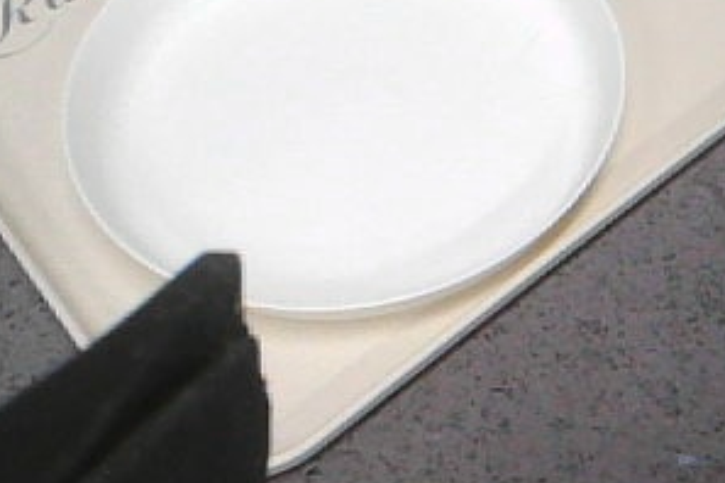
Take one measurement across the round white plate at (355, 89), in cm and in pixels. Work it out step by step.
Physical size ≈ 18.0 cm
Edge pixels: (67, 102), (621, 102)
Size in the image = 621 - 67 = 554 px
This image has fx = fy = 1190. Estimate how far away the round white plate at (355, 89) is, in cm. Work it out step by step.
Distance from the camera = focal length · physical size / size in the image = 1190 · 18.0 / 554 = 38.7 cm
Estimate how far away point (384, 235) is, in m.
0.371
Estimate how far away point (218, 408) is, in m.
0.097
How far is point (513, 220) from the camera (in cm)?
36.9
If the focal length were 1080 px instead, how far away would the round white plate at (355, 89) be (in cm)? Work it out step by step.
Distance from the camera = focal length · physical size / size in the image = 1080 · 18.0 / 554 = 35.1 cm
